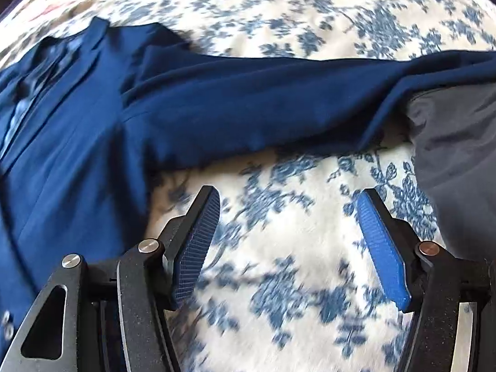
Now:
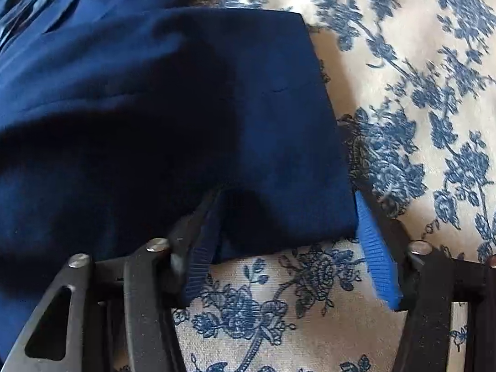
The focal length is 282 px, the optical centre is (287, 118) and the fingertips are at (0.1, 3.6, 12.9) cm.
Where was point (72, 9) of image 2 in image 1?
[94, 66]
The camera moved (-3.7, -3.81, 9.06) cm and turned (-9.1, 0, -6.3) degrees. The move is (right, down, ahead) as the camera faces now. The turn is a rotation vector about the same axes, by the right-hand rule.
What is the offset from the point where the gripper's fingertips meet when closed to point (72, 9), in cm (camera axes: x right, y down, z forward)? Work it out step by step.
In image 1: (94, 66)
Lens distortion: too large to triangulate
Depth: about 18.8 cm
Right of the camera: about -19.8 cm
Down from the camera: about -10.1 cm
From the fingertips = (right, down, depth) - fingertips = (-19.8, -10.1, 18.8) - (0.1, 3.6, 12.9) = (-19.9, -13.7, 5.9) cm
Would the fingertips close on that exact spot? no
